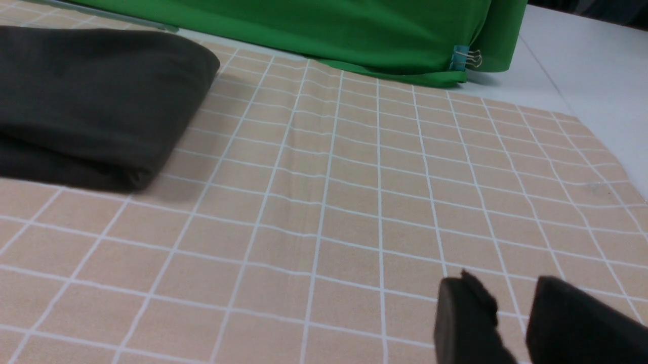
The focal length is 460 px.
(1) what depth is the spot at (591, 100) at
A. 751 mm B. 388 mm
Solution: A
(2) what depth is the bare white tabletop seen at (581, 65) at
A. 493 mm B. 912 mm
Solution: B
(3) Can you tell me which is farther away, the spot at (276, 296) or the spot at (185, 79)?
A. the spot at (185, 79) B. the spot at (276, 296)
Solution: A
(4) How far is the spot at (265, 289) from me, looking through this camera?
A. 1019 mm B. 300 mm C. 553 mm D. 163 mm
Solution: B
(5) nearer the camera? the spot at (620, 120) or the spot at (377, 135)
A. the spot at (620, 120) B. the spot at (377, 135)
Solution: B
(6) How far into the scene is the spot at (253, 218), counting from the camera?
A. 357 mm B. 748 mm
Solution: A
